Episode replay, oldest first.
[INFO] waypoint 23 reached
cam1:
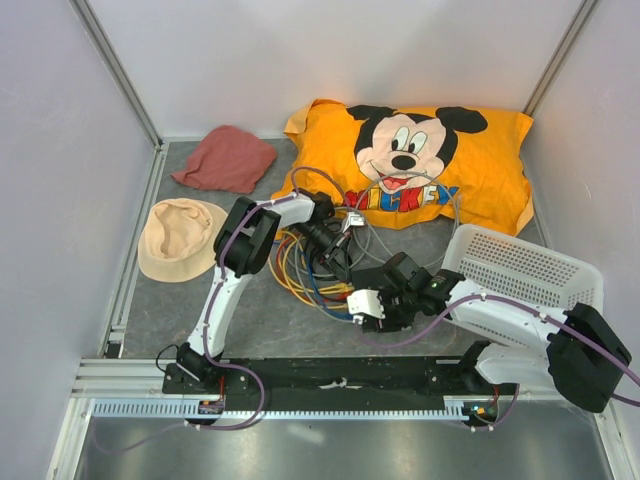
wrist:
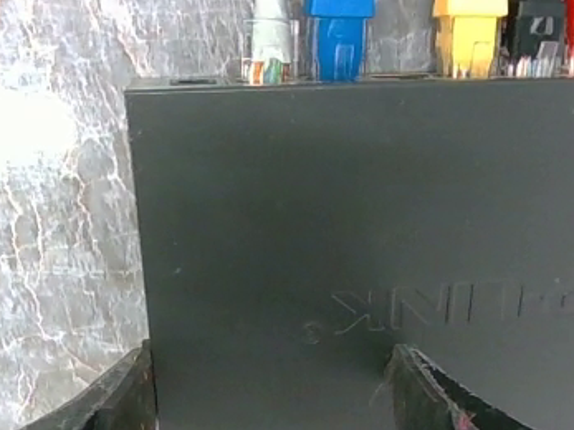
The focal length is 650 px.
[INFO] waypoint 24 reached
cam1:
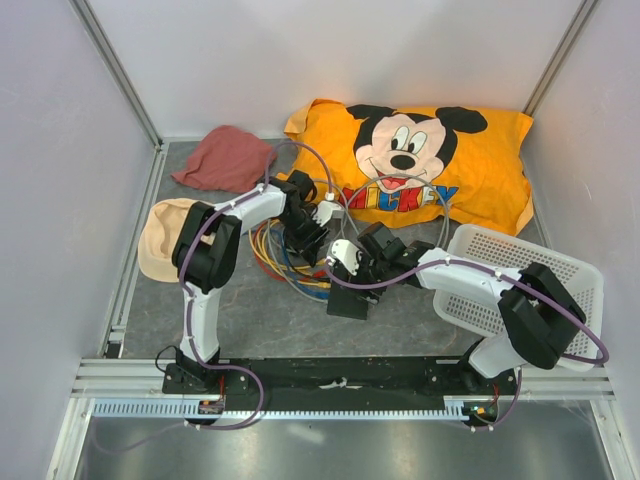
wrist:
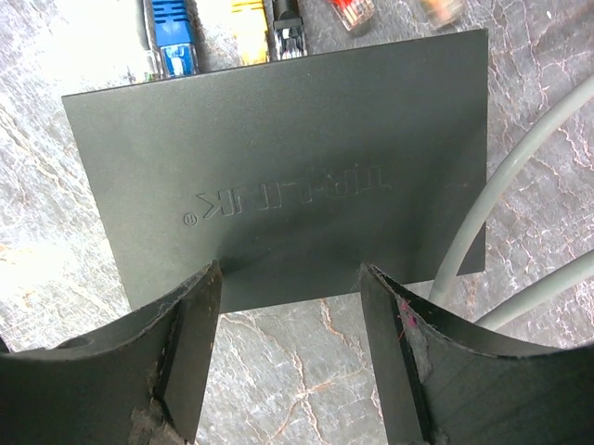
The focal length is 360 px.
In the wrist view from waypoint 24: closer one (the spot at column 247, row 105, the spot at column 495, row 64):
The spot at column 247, row 105
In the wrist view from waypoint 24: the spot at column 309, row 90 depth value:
0.13m
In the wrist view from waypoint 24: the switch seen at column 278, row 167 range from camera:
0.14m
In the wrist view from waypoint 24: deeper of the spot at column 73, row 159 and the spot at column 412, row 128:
The spot at column 73, row 159
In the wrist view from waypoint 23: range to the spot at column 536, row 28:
0.14m
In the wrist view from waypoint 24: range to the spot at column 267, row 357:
0.20m
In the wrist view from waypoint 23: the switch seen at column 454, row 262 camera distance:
0.15m
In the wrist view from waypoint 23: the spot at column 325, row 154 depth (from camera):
0.13m
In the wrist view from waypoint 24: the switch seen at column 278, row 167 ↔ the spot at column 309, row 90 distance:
0.03m
